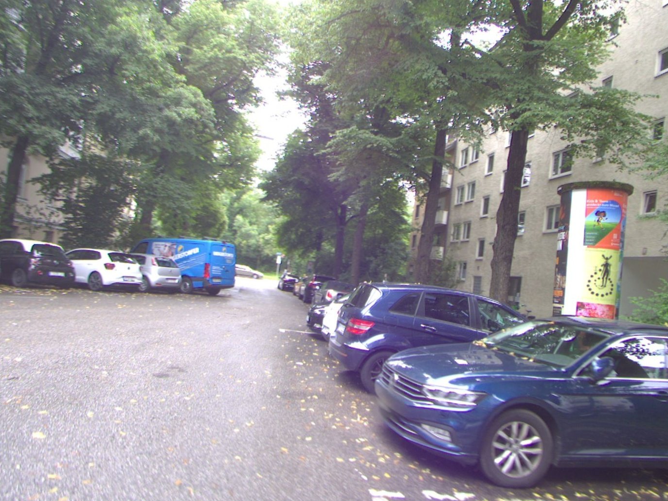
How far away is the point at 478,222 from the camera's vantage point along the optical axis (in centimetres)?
3292

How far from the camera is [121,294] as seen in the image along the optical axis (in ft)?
54.1

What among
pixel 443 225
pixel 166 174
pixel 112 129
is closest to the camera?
pixel 112 129

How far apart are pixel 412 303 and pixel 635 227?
17.0 metres

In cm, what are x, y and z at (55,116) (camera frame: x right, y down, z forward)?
(-934, -433, 1653)

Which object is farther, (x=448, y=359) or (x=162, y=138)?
(x=162, y=138)

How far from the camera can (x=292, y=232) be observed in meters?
47.1

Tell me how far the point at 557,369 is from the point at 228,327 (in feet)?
27.7

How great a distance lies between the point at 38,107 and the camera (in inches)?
601

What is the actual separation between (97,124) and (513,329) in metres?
15.6

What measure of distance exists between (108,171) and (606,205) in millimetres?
18391

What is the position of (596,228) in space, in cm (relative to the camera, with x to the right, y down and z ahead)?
(558, -44, 1013)

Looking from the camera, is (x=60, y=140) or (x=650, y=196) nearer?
(x=60, y=140)

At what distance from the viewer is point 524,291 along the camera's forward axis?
2638cm

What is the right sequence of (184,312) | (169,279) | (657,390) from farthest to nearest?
(169,279) > (184,312) > (657,390)

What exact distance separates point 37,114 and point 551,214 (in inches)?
913

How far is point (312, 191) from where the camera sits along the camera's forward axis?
118 feet

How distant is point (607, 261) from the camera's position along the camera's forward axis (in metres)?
10.0

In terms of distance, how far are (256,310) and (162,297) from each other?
10.7 feet

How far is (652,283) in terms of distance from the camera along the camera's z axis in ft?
66.8

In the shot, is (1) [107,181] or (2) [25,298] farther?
(1) [107,181]

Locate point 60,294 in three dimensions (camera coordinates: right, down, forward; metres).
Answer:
(-7.76, 1.21, 13.74)

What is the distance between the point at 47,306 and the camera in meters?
10.6
